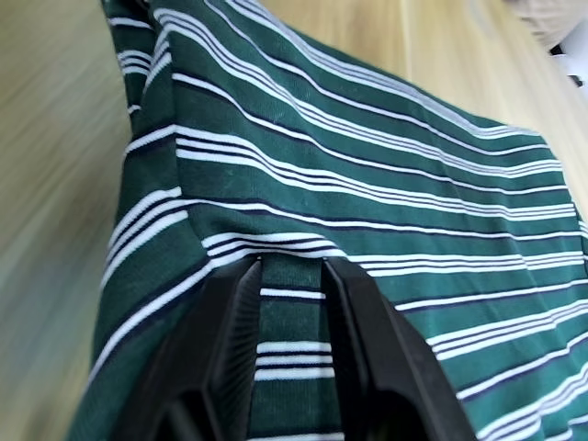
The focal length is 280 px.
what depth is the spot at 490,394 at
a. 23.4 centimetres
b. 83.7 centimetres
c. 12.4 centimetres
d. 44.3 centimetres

c

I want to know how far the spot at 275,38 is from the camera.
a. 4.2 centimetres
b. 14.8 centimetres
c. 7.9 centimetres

b

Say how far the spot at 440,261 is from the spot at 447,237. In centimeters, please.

2.1 centimetres

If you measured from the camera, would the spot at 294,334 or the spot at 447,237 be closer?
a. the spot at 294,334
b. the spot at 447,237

a

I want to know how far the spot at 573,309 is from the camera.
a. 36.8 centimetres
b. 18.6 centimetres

b

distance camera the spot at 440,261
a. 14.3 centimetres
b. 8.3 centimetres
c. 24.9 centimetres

a

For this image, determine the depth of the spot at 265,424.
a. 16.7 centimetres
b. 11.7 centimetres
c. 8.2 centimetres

c

